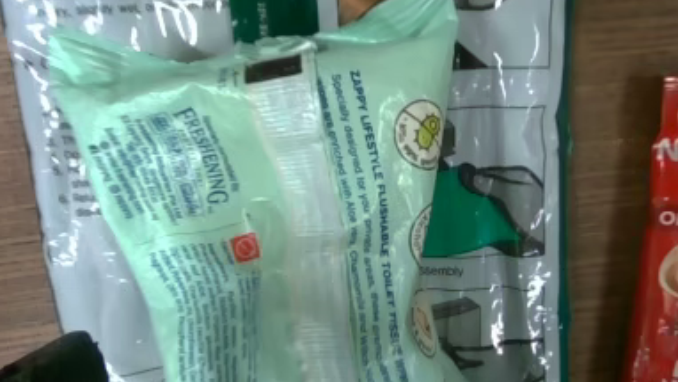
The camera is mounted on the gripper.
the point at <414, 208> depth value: 11.3 centimetres.
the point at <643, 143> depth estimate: 14.8 centimetres.
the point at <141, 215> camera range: 12.5 centimetres.
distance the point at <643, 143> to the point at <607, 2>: 3.9 centimetres.
